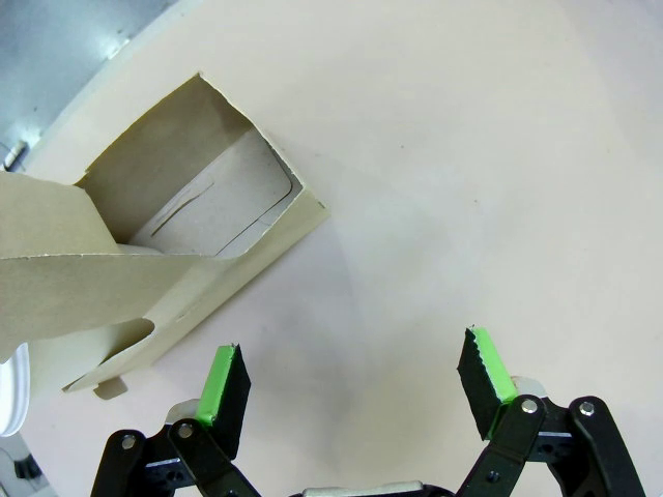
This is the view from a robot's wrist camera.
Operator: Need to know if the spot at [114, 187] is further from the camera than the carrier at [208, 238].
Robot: no
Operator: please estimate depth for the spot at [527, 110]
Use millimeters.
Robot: 227 mm.
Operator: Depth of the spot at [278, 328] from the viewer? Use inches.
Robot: Looks like 10 in.
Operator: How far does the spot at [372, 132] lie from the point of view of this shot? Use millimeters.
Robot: It's roughly 243 mm from the lens.
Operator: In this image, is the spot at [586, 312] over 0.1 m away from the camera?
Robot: yes
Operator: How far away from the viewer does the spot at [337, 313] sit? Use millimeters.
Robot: It's 240 mm away.
